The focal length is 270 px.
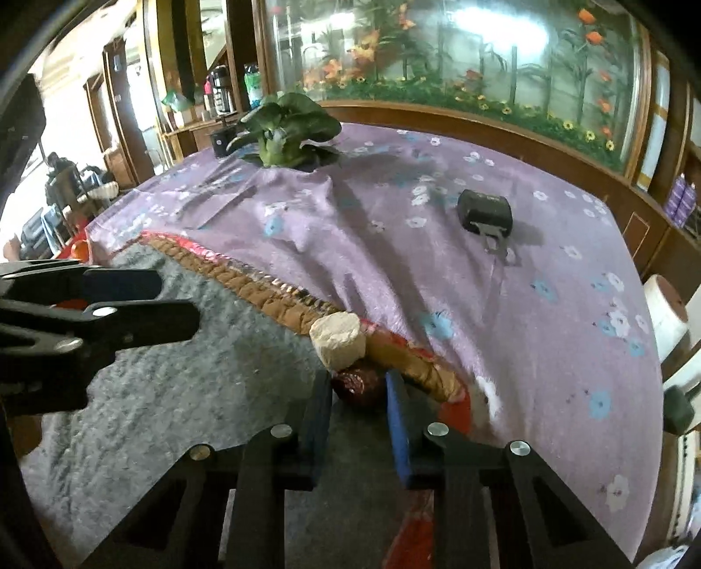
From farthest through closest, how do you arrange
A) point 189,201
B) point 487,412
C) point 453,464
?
point 189,201 → point 487,412 → point 453,464

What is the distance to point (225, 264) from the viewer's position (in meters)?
0.191

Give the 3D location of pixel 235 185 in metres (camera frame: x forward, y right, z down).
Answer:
(0.319, -0.163, -0.173)

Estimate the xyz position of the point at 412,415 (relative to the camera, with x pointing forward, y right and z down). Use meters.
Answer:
(0.086, 0.020, 0.036)

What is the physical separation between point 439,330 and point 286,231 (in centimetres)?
15.1

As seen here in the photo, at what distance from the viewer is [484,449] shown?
0.067 metres

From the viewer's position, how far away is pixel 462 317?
0.162 m

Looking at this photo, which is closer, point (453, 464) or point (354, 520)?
point (453, 464)

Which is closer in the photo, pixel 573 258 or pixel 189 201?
pixel 573 258

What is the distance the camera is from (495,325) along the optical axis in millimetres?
155

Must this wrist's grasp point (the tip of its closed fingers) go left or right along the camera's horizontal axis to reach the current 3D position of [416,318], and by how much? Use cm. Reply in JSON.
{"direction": "right", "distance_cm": 3.8}

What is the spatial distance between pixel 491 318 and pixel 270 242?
0.174 meters

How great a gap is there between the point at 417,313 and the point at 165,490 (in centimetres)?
15.6

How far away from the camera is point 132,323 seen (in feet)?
0.244

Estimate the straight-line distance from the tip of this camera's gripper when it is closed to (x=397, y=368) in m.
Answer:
0.023

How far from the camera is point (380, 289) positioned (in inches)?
6.66

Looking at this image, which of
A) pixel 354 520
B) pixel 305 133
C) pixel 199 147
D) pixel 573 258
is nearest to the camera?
pixel 354 520

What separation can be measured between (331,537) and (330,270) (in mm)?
162

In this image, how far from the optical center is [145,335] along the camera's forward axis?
8.0 centimetres

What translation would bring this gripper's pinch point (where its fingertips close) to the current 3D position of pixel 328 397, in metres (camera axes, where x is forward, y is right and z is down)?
(-0.029, -0.011, -0.003)

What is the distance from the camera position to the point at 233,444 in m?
0.113

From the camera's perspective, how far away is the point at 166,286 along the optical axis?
18.5 cm

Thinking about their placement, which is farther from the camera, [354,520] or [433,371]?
[433,371]

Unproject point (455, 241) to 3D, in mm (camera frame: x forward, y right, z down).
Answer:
(212, 86, -59)

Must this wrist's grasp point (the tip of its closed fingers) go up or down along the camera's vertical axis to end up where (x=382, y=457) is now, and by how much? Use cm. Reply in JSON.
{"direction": "down", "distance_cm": 2.9}

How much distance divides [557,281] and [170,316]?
0.853 ft

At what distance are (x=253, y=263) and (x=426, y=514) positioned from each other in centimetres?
19.2
